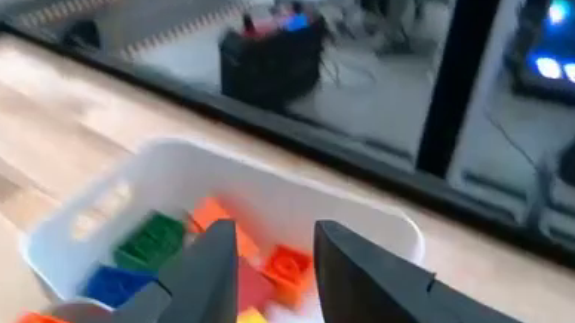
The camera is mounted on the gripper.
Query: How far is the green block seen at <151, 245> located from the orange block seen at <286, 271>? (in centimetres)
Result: About 9.6 centimetres
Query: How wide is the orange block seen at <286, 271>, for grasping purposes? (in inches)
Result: About 1.3 inches
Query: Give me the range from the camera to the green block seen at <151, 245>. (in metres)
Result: About 0.339 metres
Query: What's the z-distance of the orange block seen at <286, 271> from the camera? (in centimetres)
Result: About 31.8 centimetres
